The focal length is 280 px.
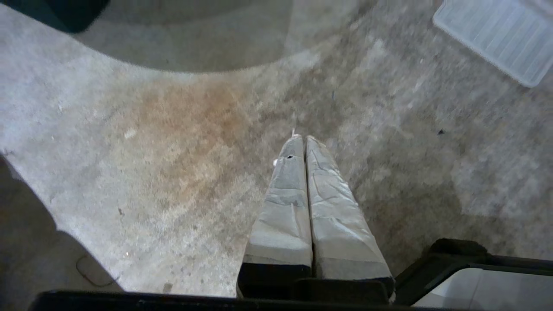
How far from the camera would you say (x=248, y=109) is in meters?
0.61

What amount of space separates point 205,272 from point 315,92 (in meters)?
0.45

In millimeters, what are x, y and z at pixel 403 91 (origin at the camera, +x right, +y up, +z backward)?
(279, 153, -607)

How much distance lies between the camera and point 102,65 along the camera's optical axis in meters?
0.63

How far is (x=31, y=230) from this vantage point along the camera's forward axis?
1.955 ft

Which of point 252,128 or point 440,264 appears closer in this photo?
point 440,264

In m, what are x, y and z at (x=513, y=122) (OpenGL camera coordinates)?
(0.514, 0.086, -0.597)

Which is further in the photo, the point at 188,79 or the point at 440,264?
the point at 188,79

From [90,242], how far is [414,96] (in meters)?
0.77

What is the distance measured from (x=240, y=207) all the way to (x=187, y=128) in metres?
0.21

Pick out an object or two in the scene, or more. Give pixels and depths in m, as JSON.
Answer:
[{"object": "flat ribbed translucent panel", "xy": [497, 36], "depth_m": 0.613}]

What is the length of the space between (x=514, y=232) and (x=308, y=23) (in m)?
0.63

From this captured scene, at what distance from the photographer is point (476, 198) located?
0.58 meters

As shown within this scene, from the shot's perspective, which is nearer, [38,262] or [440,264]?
[440,264]

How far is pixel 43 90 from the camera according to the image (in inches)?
24.52

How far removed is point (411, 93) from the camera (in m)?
0.61

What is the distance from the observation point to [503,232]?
578 mm

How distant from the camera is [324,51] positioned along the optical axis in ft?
2.03
